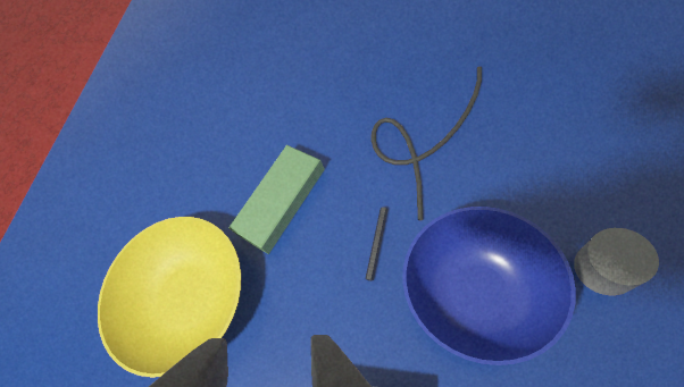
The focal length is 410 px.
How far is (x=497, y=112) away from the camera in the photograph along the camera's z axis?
0.475 meters

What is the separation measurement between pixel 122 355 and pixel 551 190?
455mm

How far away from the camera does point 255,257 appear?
453 mm

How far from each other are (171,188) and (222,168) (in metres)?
0.072

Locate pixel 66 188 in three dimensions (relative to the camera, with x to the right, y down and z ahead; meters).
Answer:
(-0.388, -0.007, 0.549)

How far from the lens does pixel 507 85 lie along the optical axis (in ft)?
1.598

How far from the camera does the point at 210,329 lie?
0.417 m

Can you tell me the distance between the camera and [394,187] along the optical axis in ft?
1.503

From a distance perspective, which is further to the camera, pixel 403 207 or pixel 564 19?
pixel 564 19

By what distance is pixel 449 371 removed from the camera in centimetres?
37.4

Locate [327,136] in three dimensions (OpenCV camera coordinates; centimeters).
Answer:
(-2.0, -6.9, 50.3)

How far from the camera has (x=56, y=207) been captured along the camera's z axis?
0.538 meters

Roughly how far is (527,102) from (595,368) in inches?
10.54

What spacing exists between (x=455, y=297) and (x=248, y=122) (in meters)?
0.330

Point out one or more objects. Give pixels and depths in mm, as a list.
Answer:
- cylinder [616, 261]: 353 mm
- block [277, 199]: 450 mm
- bowl [489, 285]: 395 mm

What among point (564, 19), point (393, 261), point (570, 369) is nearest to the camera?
point (570, 369)

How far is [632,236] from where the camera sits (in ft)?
1.179
